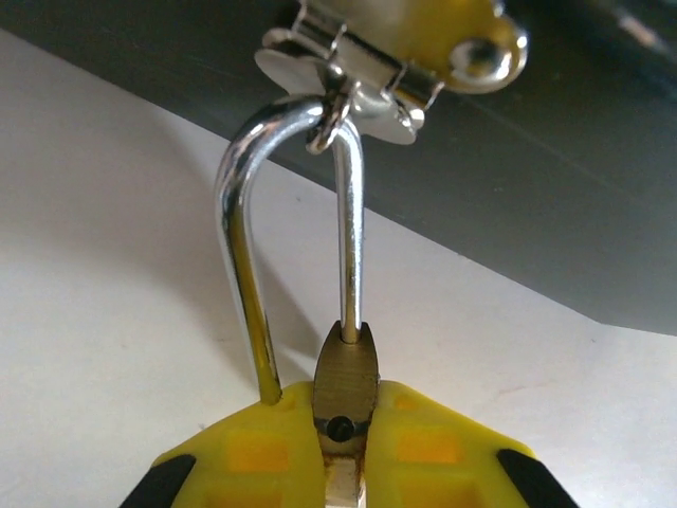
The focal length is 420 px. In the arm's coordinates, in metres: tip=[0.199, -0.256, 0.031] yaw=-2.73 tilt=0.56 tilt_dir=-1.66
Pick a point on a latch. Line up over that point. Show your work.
Latch: at (392, 53)
Spot straight below the gripper: (346, 408)
Offset right in the image ≈ -0.009 m (measured in the arm's xy plane; from this camera angle, the point appears right of the landing spot)
Offset up in the image ≈ 0.055 m
Image right, in the arm's axes = (cos(yaw), sin(yaw)) = (cos(-2.73), sin(-2.73)) = (-0.916, -0.400)
Image up, in the arm's axes = (-sin(yaw), cos(yaw)) = (0.400, -0.916)
Move = offset right × image right + offset up × image up = -0.009 × (-0.916, -0.400) + 0.055 × (0.400, -0.916) = (0.030, -0.047) m
New position = tip + move = (0.199, -0.256) + (0.030, -0.047) = (0.229, -0.303) m
Distance to move = √(0.030² + (-0.047)²) = 0.056 m
Lined up already (within 0.02 m)? 0.056 ≥ 0.02, so no
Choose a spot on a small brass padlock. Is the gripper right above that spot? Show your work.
Small brass padlock: at (347, 383)
Spot straight below the gripper: (346, 408)
Offset right in the image ≈ -0.003 m
Offset up in the image ≈ 0.009 m
Image right, in the arm's axes = (cos(yaw), sin(yaw)) = (cos(-2.73), sin(-2.73)) = (-0.916, -0.400)
Image up, in the arm's axes = (-sin(yaw), cos(yaw)) = (0.400, -0.916)
Move = offset right × image right + offset up × image up = -0.003 × (-0.916, -0.400) + 0.009 × (0.400, -0.916) = (0.006, -0.007) m
New position = tip + move = (0.199, -0.256) + (0.006, -0.007) = (0.205, -0.263) m
Distance to move = √(0.006² + (-0.007)²) = 0.009 m
Lined up (within 0.02 m)? 0.009 < 0.02, so yes
